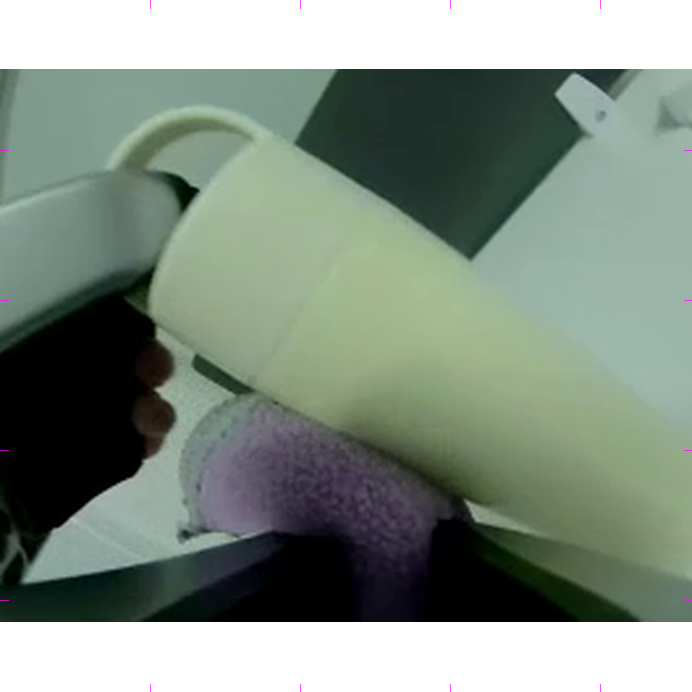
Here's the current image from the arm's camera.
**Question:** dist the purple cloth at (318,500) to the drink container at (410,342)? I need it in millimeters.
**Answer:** about 46 mm

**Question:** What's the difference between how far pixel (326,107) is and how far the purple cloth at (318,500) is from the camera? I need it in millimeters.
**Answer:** about 297 mm

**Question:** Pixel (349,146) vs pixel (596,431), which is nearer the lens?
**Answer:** pixel (596,431)

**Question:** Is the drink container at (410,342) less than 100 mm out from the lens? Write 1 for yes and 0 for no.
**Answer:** 1

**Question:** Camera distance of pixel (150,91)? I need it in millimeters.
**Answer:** about 602 mm

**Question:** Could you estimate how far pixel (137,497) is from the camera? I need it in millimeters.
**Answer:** about 758 mm

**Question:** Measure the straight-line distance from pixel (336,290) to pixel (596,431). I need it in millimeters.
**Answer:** about 67 mm

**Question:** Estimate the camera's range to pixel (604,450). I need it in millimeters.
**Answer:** about 80 mm

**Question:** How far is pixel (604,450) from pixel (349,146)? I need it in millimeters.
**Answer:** about 416 mm

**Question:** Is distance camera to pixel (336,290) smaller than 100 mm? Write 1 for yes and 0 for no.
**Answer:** 1

